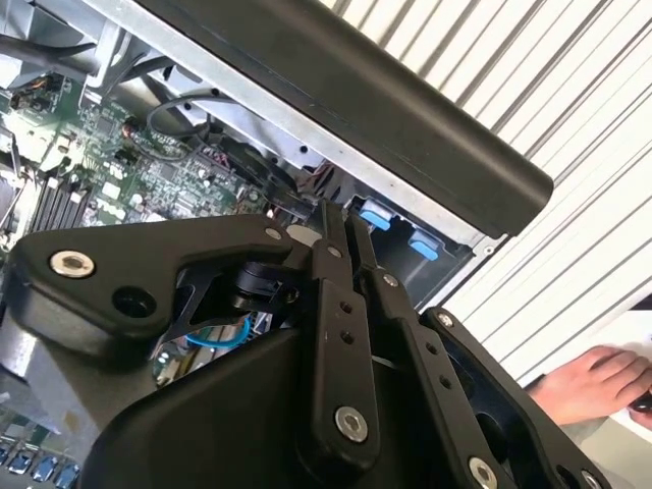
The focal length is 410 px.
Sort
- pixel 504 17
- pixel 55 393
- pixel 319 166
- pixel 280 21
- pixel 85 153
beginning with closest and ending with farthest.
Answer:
pixel 55 393
pixel 280 21
pixel 319 166
pixel 504 17
pixel 85 153

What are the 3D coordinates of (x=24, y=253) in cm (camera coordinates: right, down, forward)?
(-5.0, 0.2, 6.7)

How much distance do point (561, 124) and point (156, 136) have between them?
0.332 meters

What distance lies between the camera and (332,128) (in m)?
0.174

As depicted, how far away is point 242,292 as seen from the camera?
4.33 inches

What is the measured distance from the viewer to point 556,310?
420mm

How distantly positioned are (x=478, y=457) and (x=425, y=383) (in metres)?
0.017

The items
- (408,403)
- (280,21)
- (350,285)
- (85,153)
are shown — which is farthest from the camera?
(85,153)

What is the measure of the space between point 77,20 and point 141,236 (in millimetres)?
200

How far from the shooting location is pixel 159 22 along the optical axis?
15.6 centimetres

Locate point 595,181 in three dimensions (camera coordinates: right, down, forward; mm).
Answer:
(235, -53, 346)

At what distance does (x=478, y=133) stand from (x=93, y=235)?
0.522ft

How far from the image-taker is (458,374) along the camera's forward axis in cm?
10.8

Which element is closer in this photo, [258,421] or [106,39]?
[258,421]

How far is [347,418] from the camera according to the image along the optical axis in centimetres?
6.7

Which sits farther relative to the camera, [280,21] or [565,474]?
[280,21]

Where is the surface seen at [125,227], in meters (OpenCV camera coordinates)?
(-0.042, -0.003, 0.085)

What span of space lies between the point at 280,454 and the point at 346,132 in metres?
0.139

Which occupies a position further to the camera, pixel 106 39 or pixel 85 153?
pixel 85 153

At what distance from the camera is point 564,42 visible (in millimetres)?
295

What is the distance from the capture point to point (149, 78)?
1.046ft

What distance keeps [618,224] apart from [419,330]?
0.363 metres

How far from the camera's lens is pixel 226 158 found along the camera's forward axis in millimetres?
335
